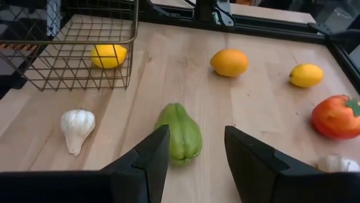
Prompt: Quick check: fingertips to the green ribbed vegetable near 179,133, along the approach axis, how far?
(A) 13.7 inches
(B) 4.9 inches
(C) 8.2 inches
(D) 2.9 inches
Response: B

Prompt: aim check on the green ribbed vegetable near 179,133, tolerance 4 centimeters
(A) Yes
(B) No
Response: B

